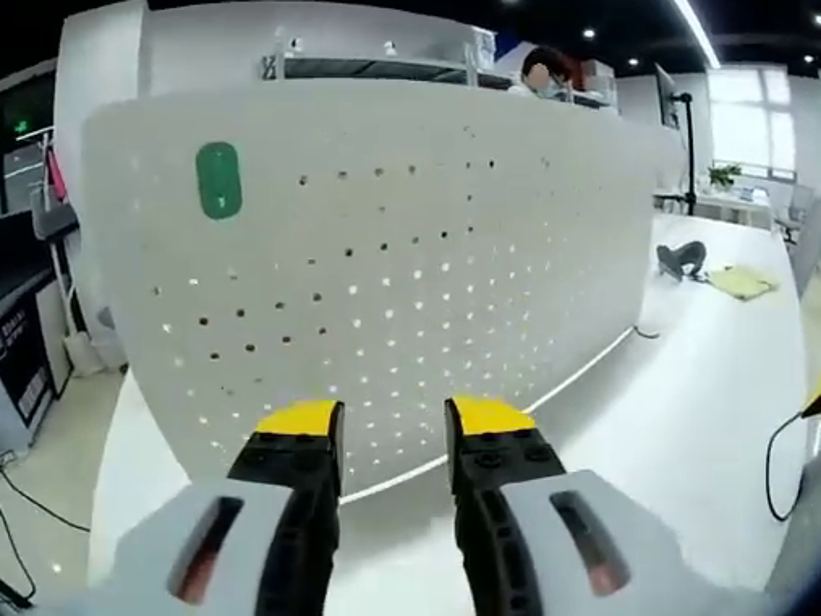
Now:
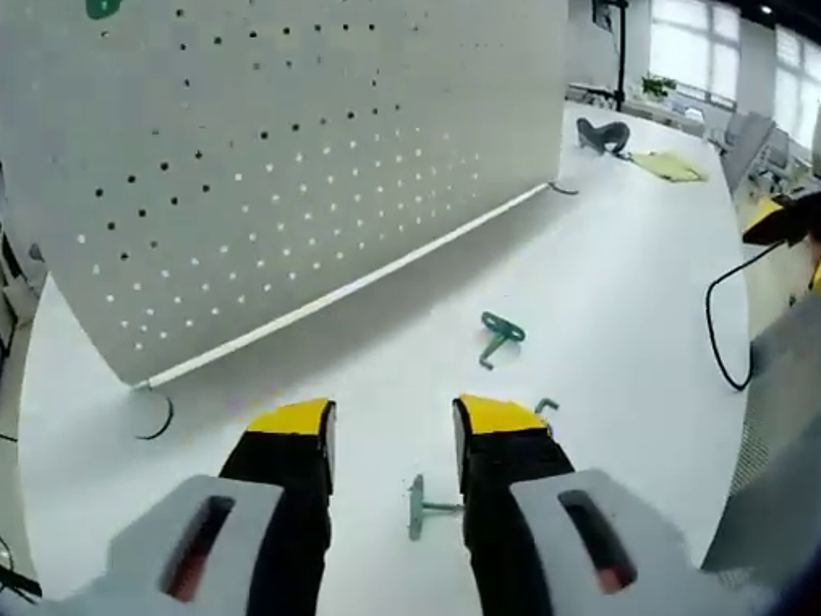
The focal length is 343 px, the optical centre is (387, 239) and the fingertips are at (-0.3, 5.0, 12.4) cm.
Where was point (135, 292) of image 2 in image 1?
[232, 419]
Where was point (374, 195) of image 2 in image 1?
[463, 347]
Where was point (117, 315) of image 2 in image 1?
[208, 436]
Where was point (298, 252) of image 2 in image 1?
[380, 403]
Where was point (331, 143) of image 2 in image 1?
[422, 298]
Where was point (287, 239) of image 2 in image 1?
[370, 391]
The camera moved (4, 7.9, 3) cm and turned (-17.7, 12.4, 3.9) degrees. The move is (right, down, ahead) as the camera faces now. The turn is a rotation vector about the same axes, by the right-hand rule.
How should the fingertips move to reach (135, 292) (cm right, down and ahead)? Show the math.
Match in image 1: (232, 419)
Lens distortion: too large to triangulate
Depth by eye ≈ 20.5 cm
Right of the camera ≈ -19.1 cm
Down from the camera ≈ 4.0 cm
From the fingertips = (right, down, depth) − fingertips = (-19.1, 4.0, 20.5) − (-0.3, 5.0, 12.4) = (-18.8, -1.0, 8.1) cm
Between the fingers? no
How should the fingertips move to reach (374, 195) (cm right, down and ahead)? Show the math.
Match in image 1: (463, 347)
Lens distortion: too large to triangulate
Depth by eye ≈ 32.6 cm
Right of the camera = (x − centre x) × depth ÷ focal length = (374 − 387) × 32.6 ÷ 343 = -1.2 cm
Down from the camera = (y − centre y) × depth ÷ focal length = (195 − 239) × 32.6 ÷ 343 = -4.2 cm
From the fingertips = (right, down, depth) − fingertips = (-1.2, -4.2, 32.6) − (-0.3, 5.0, 12.4) = (-0.9, -9.2, 20.2) cm
Between the fingers? no
